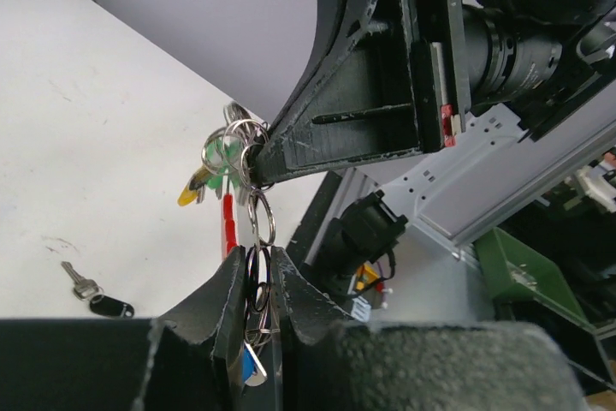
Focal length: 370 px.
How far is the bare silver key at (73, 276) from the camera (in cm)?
42.8
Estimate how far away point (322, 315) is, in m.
0.079
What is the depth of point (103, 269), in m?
0.429
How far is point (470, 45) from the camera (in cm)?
19.4
